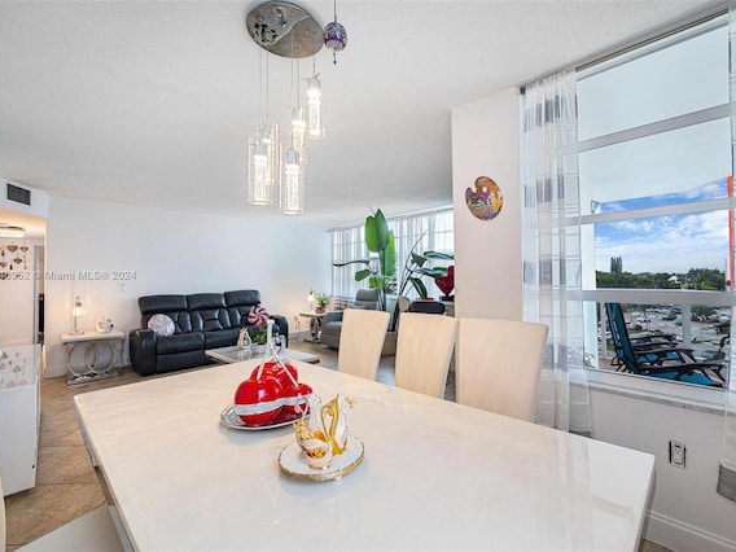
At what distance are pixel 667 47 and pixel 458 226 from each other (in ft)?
4.55

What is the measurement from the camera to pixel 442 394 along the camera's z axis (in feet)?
5.74

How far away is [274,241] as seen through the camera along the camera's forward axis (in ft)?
23.7

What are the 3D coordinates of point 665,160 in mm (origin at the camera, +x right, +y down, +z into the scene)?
(1603, -624, 1859)

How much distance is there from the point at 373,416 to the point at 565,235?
1.45 metres

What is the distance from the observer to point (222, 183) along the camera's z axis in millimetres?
4225

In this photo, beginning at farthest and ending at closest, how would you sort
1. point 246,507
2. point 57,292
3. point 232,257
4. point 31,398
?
point 232,257
point 57,292
point 31,398
point 246,507

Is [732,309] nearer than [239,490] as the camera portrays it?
No

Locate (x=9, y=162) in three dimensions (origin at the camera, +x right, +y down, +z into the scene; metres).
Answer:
(-3.24, -1.03, 3.44)

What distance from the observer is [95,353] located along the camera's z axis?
16.7 ft

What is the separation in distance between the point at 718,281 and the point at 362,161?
2735mm

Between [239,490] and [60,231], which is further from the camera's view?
[60,231]

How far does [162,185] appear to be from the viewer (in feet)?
14.3

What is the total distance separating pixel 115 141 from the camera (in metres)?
2.97

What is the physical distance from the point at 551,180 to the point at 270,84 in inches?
66.7

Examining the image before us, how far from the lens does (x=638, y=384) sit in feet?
6.02

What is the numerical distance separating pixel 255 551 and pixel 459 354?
4.09ft

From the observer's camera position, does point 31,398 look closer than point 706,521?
No

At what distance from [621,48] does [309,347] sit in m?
5.79

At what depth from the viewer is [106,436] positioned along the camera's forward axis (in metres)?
1.18

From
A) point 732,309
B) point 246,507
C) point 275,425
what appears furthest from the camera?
point 732,309

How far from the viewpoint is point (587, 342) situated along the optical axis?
2057 mm

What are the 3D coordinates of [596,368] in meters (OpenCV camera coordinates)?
(1.33, 0.54, 2.02)
